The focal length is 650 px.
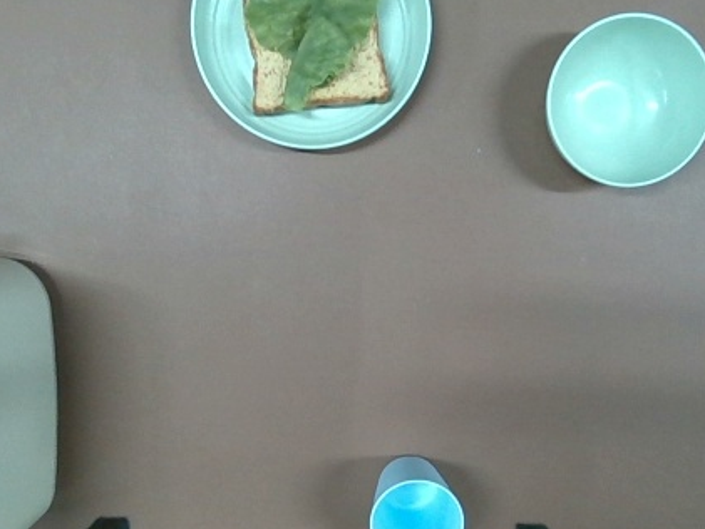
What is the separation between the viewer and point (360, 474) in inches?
23.55

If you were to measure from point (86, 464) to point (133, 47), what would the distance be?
0.38 meters

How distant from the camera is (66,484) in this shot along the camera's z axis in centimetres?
60.1

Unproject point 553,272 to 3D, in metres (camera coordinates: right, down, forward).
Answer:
(0.182, 0.007, 0.585)

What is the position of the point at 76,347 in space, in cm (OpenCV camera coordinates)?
(-25.3, 7.6, 59.3)

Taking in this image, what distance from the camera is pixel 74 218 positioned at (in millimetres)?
586

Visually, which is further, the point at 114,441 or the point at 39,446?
the point at 114,441

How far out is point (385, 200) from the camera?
582 mm

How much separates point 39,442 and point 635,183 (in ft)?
1.79

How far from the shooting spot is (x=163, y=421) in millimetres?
596

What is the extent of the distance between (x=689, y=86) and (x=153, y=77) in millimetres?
450

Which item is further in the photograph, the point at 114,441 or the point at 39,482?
the point at 114,441

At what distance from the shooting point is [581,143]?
558 mm

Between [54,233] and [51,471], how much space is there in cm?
21.4

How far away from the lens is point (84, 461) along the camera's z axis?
23.60 inches

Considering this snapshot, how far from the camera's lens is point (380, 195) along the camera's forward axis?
1.911 ft

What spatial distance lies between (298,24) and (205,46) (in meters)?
0.08

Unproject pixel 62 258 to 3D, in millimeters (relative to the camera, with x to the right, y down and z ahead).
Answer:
(-261, -5, 588)

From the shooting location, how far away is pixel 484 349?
590 mm

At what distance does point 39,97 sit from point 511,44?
1.357ft
